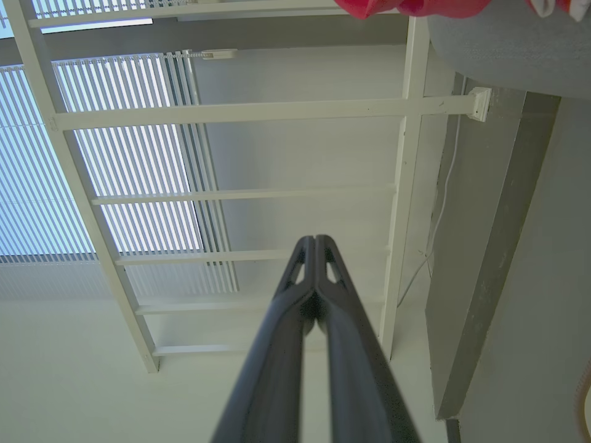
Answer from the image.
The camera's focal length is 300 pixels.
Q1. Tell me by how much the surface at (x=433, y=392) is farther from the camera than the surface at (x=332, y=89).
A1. The surface at (x=433, y=392) is farther by 24.6 centimeters.

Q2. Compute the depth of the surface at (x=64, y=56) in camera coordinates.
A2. That's 73.3 centimeters.

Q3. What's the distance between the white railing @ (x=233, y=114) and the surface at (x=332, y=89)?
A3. About 27.0 centimeters, straight-line.

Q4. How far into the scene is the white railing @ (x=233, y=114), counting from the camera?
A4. Roughly 67.2 centimeters.

